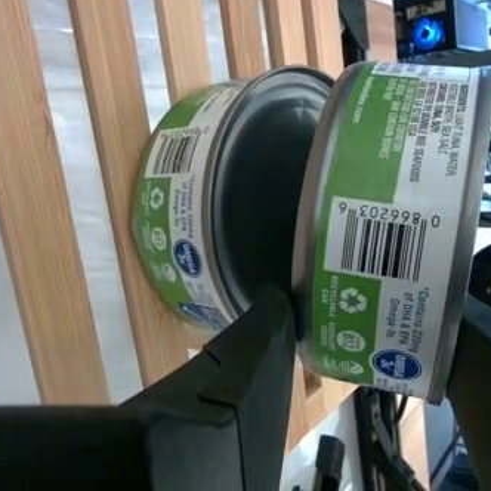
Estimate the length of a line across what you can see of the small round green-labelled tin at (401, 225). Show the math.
Real size ≈ 3.0 cm
Endpoints: (300, 208), (473, 238)
Size in pixels = sqrt((473 - 300)^2 + (238 - 208)^2) = 176 px
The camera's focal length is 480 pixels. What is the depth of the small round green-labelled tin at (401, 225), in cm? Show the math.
Distance = focal length * real size / size in pixels = 480 * 3.0 / 176 = 8.2 cm
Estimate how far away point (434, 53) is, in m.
1.802
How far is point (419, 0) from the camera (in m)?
1.803
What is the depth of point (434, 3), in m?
1.778
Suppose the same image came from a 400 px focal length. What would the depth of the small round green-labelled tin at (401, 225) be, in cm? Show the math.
Distance = focal length * real size / size in pixels = 400 * 3.0 / 176 = 6.8 cm
